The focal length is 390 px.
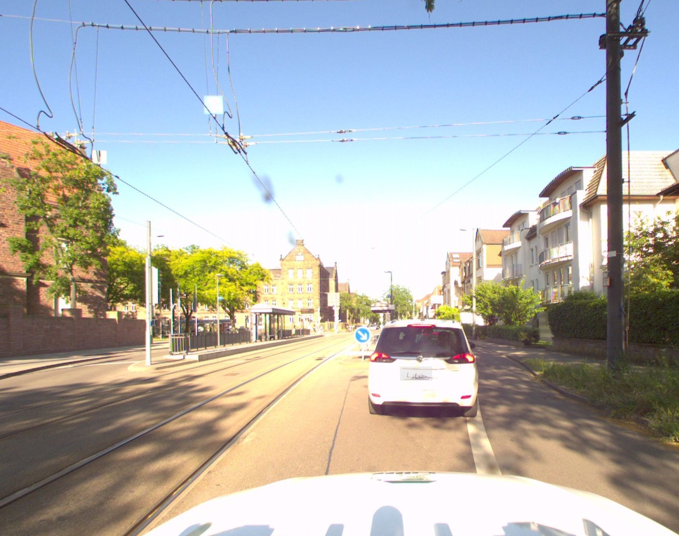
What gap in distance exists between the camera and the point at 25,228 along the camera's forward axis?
115ft

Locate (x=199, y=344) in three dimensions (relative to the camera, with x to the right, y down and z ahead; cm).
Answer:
(-768, 439, 2345)

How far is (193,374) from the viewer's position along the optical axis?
1390 centimetres

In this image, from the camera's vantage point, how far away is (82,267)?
4143 centimetres

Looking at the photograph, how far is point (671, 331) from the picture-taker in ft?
32.0

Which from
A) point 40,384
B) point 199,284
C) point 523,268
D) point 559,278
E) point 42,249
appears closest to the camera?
point 40,384

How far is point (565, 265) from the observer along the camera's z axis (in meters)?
24.9

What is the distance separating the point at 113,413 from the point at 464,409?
634 centimetres

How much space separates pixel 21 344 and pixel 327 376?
1972 centimetres

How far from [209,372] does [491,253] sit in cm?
4158

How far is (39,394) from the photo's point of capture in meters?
10.4

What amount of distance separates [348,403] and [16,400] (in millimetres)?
7505

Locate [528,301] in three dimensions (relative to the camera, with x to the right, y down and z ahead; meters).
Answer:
(13.61, 2.32, 26.37)

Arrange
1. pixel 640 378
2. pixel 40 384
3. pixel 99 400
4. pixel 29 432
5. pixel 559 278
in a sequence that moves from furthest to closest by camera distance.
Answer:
pixel 559 278 → pixel 40 384 → pixel 99 400 → pixel 29 432 → pixel 640 378

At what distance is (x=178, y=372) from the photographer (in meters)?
14.7

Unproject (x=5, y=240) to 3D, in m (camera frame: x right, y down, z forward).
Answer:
(-23.88, -1.63, 33.48)

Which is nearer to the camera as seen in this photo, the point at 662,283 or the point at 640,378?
the point at 640,378

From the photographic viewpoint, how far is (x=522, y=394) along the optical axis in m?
7.87

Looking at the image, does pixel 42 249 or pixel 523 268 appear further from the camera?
pixel 42 249

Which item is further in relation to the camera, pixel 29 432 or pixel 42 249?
pixel 42 249

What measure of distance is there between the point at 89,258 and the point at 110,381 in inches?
1179

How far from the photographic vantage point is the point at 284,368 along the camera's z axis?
1428 cm

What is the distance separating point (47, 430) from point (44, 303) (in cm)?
3815
